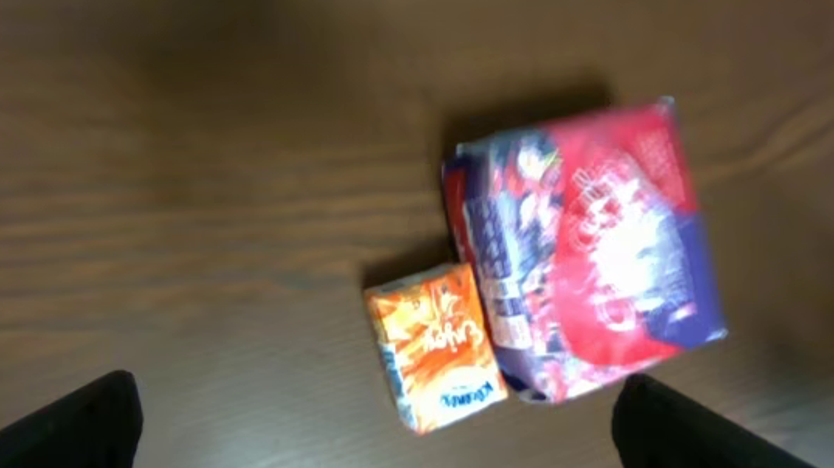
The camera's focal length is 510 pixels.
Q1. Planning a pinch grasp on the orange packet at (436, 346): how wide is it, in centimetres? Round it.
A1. 5cm

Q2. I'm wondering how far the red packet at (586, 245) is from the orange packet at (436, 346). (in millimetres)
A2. 85mm

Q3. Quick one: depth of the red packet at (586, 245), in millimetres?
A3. 235mm

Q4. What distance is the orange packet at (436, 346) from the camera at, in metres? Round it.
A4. 0.24m

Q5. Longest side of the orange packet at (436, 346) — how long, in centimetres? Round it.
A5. 7cm

